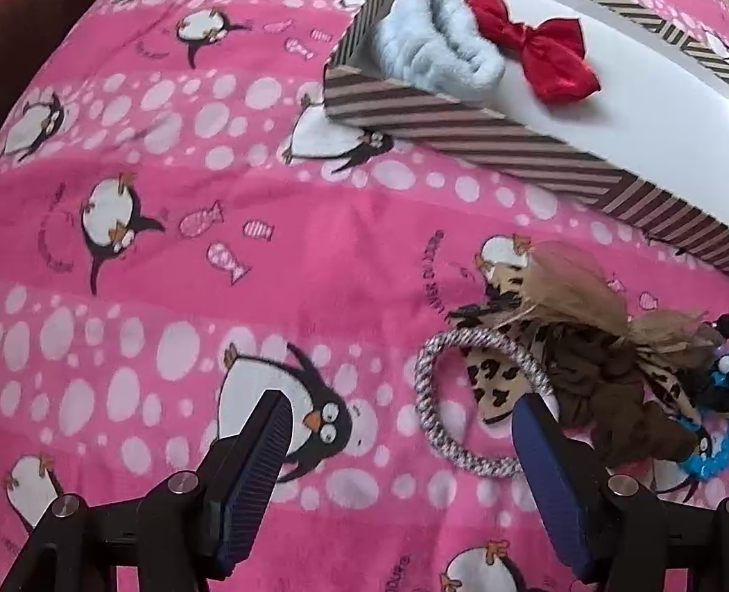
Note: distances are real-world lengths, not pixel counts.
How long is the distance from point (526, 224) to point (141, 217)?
0.180 m

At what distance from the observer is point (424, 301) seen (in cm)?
17.3

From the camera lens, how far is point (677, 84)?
25.8cm

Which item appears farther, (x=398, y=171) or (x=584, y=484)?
(x=398, y=171)

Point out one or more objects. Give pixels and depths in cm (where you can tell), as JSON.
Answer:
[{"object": "silver hair tie", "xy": [479, 401]}, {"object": "blue scrunchie", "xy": [441, 44], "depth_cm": 16.8}]

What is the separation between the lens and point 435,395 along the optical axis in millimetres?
160

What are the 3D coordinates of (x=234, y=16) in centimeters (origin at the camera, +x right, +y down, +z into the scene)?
(-8.7, -17.7, 22.3)

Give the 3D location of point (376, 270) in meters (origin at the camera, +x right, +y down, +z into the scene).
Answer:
(0.005, -0.010, 0.175)

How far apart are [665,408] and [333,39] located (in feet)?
0.902

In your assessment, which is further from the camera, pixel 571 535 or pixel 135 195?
pixel 135 195

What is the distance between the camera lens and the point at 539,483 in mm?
90

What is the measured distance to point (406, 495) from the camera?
0.147 metres

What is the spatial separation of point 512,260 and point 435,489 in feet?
0.342

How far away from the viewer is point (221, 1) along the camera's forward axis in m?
0.230

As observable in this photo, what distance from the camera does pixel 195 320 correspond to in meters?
0.162

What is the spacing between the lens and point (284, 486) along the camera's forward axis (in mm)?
145

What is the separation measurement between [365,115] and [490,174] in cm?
6.7

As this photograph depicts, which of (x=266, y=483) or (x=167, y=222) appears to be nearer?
(x=266, y=483)
